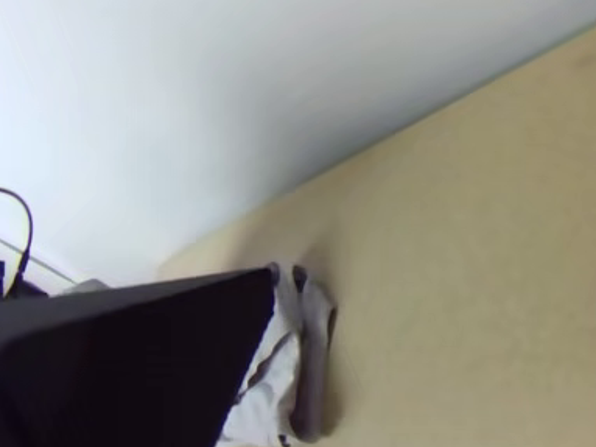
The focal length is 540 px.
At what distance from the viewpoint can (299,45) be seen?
1.910ft

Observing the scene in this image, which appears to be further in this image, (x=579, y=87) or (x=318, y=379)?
(x=318, y=379)

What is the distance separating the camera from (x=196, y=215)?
0.912 metres

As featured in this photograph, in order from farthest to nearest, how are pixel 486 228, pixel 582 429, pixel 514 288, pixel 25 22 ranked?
pixel 25 22, pixel 486 228, pixel 514 288, pixel 582 429

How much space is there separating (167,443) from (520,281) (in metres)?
0.379

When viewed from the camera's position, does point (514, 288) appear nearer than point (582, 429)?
No

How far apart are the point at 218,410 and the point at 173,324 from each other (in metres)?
0.020

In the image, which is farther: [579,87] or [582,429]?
[579,87]

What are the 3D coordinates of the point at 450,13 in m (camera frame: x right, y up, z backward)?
(0.153, 0.219, -0.509)

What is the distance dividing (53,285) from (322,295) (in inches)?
39.61

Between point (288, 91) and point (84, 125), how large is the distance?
339 millimetres

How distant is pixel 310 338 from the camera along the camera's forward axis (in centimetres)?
56.7

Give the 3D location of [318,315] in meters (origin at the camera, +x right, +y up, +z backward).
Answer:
(0.019, -0.099, -0.574)

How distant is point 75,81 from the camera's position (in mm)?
685

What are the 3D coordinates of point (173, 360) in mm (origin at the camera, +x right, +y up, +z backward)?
(-20, -21, -80)

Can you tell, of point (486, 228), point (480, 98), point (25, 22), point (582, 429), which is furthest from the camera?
point (25, 22)

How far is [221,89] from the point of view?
658 mm

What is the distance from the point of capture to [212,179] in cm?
82.2

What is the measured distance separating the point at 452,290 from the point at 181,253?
26.30 inches

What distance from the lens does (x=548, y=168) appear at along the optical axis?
16.61 inches

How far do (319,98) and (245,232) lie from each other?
0.276 meters

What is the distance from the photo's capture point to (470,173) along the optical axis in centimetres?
49.9

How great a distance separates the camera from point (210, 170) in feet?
2.626
